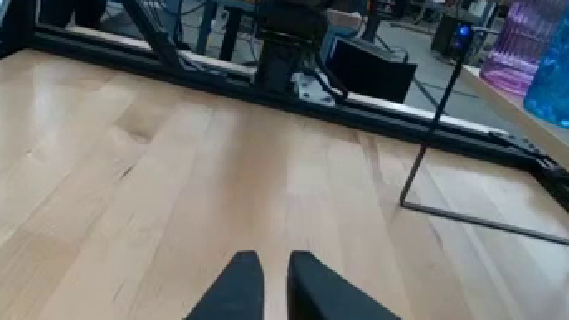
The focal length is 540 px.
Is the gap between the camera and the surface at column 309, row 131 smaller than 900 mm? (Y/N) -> Y
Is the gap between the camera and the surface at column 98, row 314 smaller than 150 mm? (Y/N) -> N
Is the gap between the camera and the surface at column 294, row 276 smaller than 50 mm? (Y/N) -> N
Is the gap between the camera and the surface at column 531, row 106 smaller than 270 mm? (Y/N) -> N
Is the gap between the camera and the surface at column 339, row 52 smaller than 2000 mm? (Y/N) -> N
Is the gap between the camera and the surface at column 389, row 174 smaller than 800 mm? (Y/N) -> Y
